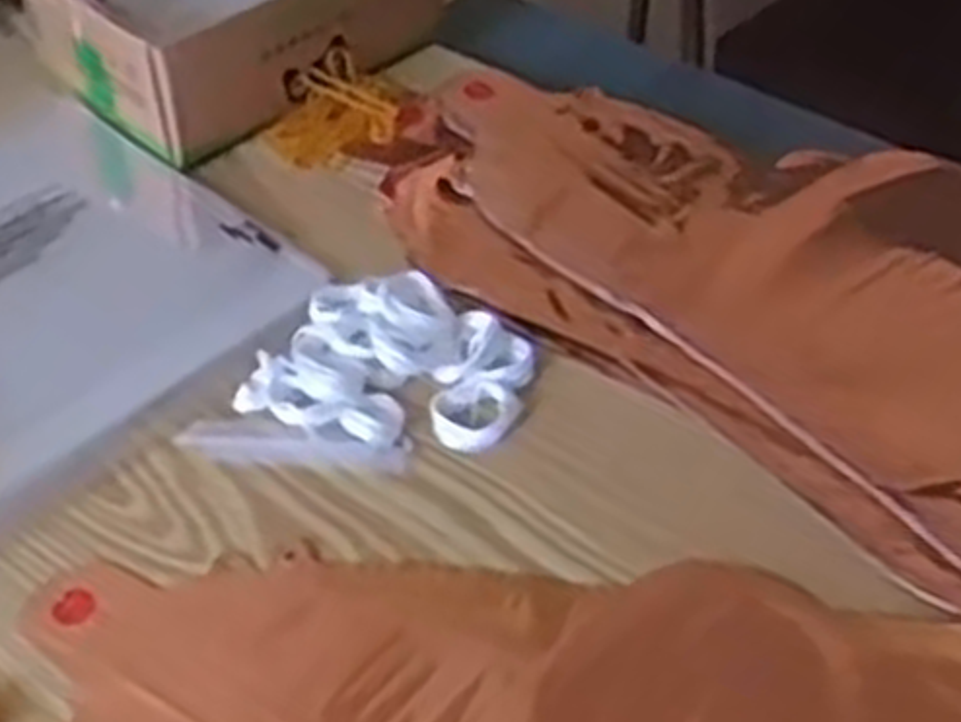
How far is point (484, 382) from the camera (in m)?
0.61
